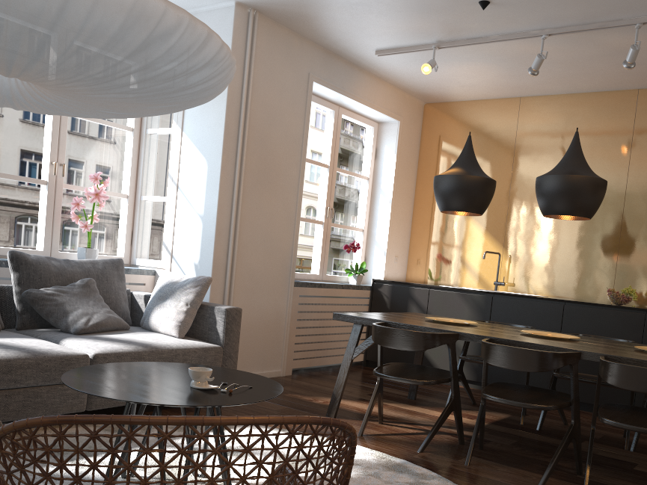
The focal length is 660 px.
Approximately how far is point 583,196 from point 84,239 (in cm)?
5110

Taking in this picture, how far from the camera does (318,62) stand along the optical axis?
18.8 ft

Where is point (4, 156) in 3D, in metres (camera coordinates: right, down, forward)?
(-23.10, -6.14, 49.26)

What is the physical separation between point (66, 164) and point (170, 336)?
50512mm

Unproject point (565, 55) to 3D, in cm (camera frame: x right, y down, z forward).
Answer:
(189, -145, 528)

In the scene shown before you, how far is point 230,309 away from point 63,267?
3.59 ft

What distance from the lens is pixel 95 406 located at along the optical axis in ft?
11.4

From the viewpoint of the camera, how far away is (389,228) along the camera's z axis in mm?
6770

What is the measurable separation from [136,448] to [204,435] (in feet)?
7.46

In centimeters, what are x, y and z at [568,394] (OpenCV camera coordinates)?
(133, 83, 351)

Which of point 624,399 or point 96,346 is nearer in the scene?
point 96,346

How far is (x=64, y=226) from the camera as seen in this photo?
50.5 metres

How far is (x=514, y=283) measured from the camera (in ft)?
21.0

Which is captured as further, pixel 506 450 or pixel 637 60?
pixel 637 60

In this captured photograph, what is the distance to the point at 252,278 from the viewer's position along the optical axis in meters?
5.22

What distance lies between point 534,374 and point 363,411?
1832mm

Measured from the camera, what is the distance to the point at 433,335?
360cm

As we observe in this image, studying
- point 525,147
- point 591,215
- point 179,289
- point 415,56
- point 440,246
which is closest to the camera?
point 591,215

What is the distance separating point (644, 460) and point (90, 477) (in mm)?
3138

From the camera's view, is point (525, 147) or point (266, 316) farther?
point (525, 147)

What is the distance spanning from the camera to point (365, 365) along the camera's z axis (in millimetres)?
6533

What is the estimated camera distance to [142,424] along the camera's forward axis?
1.05m

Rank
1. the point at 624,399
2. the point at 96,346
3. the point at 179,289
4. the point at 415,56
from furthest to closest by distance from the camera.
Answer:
the point at 415,56
the point at 624,399
the point at 179,289
the point at 96,346
